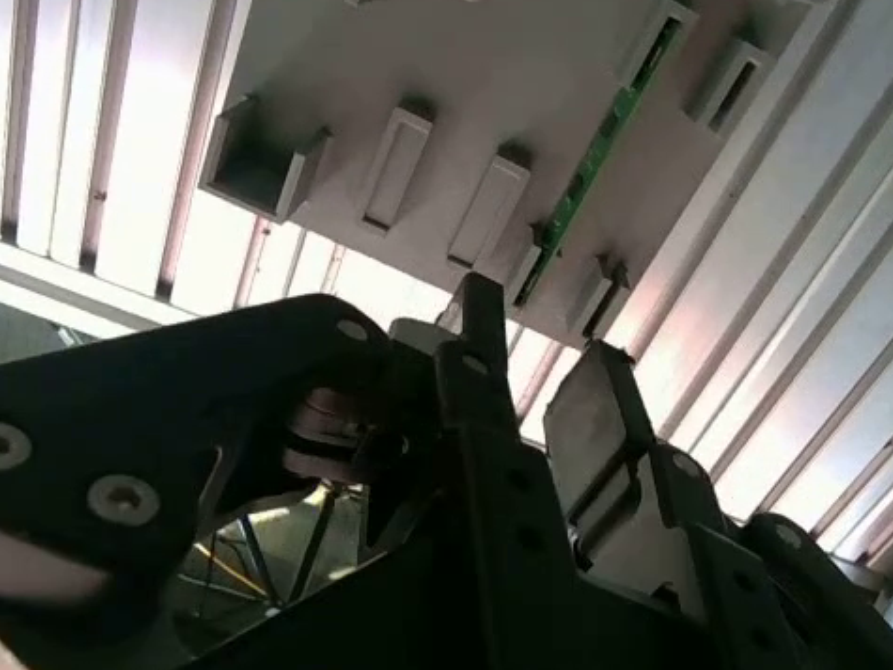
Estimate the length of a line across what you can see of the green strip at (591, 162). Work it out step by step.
Actual size ≈ 13.5 cm
Edge pixels: (515, 305), (669, 18)
Apparent size = √((669 - 515)² + (305 - 18)²) = 326 px
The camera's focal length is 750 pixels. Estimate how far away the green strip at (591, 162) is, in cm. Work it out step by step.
Depth = focal length · actual size / apparent size = 750 · 13.5 / 326 = 31.1 cm
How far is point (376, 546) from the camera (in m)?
0.108
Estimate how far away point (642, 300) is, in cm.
37.5
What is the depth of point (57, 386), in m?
0.079
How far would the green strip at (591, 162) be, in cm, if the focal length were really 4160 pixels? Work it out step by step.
Depth = focal length · actual size / apparent size = 4160 · 13.5 / 326 = 172.3 cm
